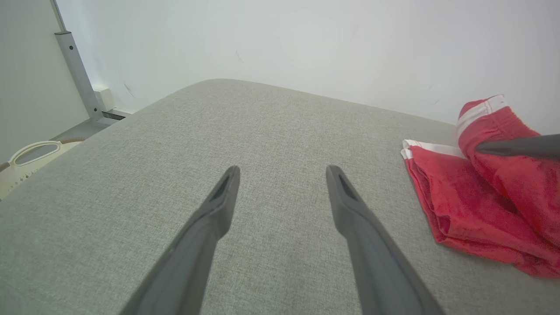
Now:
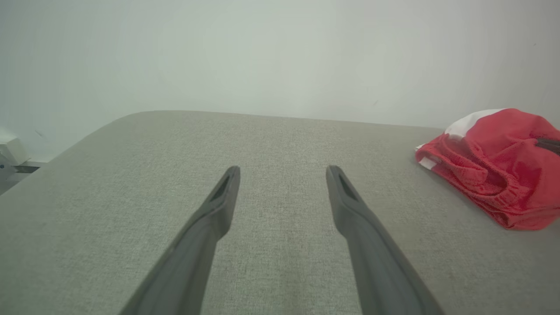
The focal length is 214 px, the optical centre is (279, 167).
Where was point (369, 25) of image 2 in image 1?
[448, 21]
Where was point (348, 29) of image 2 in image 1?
[426, 22]
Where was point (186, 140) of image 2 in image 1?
[263, 104]
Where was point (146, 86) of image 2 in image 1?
[223, 57]
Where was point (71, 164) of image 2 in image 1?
[173, 107]
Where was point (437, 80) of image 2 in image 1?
[511, 87]
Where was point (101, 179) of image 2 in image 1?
[199, 121]
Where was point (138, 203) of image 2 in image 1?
[230, 141]
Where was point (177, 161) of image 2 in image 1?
[257, 117]
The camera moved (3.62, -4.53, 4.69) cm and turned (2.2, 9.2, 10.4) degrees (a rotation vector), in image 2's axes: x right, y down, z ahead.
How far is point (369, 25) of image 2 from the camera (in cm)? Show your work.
In image 1: (448, 21)
Lens distortion: too large to triangulate
Depth by eye: about 50.0 cm
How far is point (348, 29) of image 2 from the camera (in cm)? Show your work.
In image 1: (426, 22)
Lens distortion: too large to triangulate
Depth by eye: about 50.5 cm
